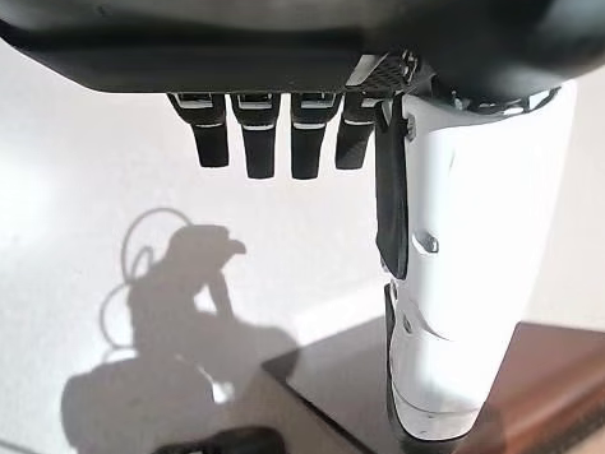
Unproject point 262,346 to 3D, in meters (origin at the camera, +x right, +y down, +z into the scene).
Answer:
(-0.060, 0.176, 0.622)

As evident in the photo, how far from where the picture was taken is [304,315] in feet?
2.127

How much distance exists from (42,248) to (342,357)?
462 mm

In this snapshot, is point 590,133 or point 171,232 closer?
point 171,232

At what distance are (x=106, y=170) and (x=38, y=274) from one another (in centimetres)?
17.3

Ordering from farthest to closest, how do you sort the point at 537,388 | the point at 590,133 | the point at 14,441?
the point at 590,133 → the point at 14,441 → the point at 537,388

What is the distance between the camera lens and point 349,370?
0.649m

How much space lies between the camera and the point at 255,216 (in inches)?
25.99

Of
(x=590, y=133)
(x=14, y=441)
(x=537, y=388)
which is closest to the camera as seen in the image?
(x=537, y=388)

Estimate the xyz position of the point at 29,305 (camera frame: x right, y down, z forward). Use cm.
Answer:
(-36.4, 10.5, 54.7)

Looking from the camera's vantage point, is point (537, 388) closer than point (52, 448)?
Yes

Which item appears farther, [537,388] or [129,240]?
[129,240]

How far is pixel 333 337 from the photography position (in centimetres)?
65.3

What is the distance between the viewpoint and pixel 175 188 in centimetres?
63.4

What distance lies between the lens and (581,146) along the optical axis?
0.841m

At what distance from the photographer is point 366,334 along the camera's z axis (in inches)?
26.22

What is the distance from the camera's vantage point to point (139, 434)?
1.824ft

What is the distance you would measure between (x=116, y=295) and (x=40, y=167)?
8.60 inches

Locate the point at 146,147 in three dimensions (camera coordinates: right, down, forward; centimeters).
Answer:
(-24.6, -12.6, 63.5)

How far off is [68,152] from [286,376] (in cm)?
46.5

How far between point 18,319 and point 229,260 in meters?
0.287

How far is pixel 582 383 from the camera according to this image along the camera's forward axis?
14.22 inches

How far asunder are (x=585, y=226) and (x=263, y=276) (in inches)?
24.43
